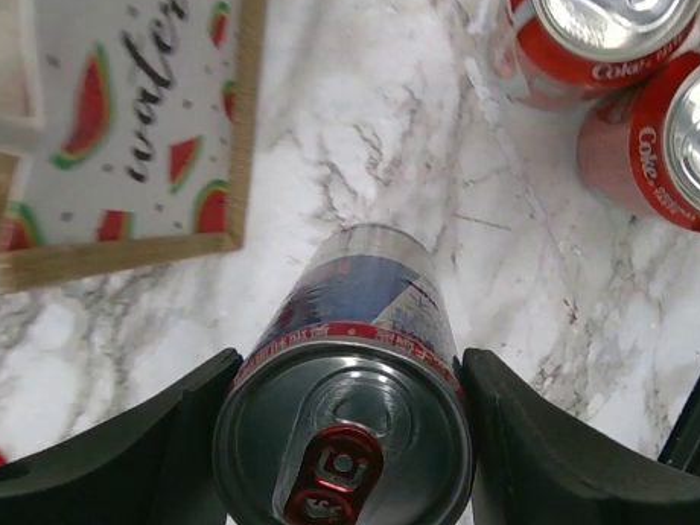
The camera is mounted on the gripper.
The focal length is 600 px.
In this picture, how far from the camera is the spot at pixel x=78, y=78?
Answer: 19.7 centimeters.
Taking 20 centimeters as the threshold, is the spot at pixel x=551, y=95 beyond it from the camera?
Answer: Yep.
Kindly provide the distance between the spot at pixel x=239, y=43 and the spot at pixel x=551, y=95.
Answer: 15.8 centimeters.
